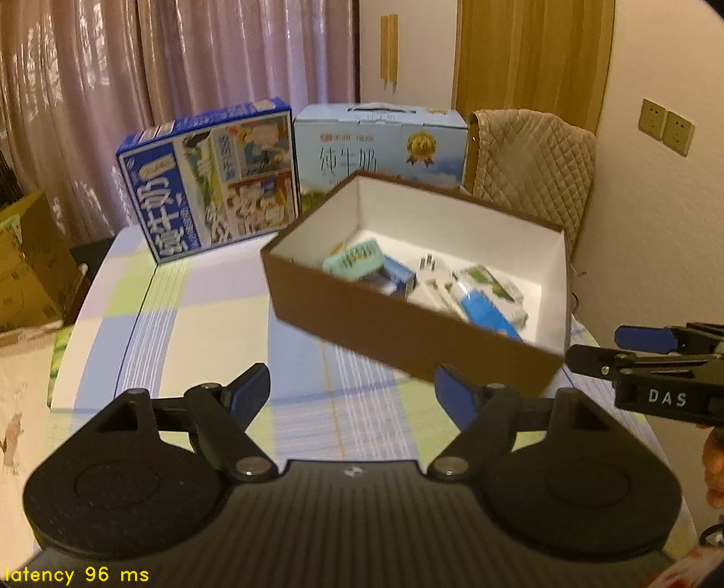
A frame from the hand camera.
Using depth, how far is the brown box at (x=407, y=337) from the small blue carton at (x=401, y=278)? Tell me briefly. roughly 122 mm
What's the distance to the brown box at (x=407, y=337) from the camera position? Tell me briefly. 335 mm.
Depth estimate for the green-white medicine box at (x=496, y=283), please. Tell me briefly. About 445 mm.
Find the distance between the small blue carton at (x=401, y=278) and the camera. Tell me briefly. Around 440 mm.
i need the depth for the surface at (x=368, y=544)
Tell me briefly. It's about 41 mm away.
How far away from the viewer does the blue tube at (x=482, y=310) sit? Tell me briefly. It's roughly 389 mm from the lens.
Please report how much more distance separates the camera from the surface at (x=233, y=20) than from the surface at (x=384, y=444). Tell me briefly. About 622 mm.
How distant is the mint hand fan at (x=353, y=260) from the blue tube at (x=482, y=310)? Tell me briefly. 168 mm
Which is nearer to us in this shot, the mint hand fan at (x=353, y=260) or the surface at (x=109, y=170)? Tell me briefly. the mint hand fan at (x=353, y=260)
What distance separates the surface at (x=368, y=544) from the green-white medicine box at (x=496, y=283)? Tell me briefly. About 452 mm.
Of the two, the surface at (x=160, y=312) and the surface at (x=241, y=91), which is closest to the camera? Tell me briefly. The nearer one is the surface at (x=160, y=312).
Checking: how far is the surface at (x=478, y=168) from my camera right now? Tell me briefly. Approximately 651 mm.
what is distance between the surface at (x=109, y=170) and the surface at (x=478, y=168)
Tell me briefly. About 1528 mm apart.
